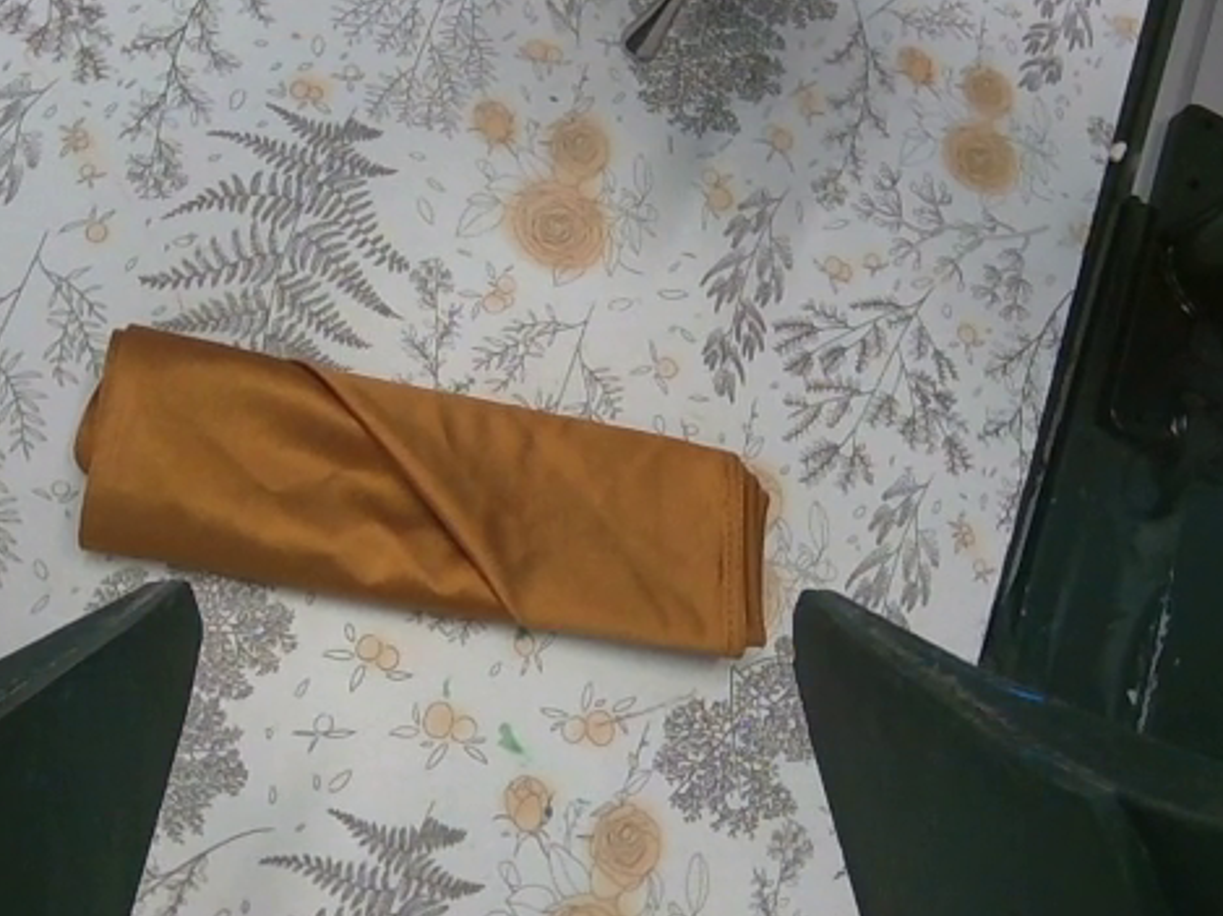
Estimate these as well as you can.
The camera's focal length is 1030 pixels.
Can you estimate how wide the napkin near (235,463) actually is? Measured across, the napkin near (235,463) comes to 8.1 centimetres.
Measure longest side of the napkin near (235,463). Tip to tip, the napkin near (235,463) measures about 25.4 centimetres.
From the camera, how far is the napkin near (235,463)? In camera coordinates, the napkin near (235,463) has a depth of 36.3 centimetres.
